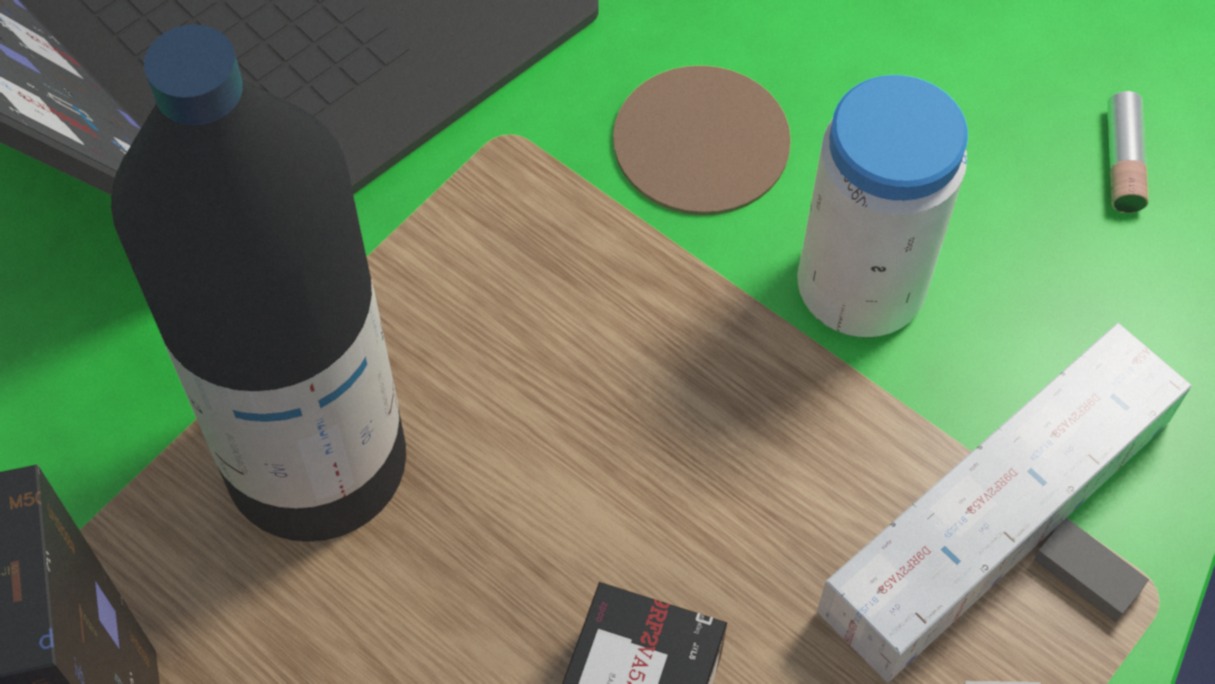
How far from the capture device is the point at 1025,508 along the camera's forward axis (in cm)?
83.3

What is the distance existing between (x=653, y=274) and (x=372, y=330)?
216 millimetres

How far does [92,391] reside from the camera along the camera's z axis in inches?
35.61

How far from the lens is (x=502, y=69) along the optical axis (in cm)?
98.4

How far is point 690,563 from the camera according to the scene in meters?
0.862

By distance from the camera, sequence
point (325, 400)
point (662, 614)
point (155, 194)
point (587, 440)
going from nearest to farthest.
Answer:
point (155, 194) < point (325, 400) < point (662, 614) < point (587, 440)

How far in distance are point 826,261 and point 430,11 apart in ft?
0.908

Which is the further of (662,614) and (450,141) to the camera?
(450,141)

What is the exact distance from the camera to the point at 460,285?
3.062 feet

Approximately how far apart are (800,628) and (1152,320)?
0.808ft

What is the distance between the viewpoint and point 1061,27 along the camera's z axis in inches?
39.95

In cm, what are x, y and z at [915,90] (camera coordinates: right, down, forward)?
(13.7, -11.2, 82.3)

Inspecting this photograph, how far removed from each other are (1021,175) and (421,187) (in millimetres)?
315

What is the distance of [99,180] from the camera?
800 millimetres

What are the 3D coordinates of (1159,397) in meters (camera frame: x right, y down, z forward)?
(0.257, 0.026, 0.860)

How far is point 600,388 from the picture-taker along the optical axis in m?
0.906

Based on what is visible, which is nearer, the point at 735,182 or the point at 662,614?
the point at 662,614
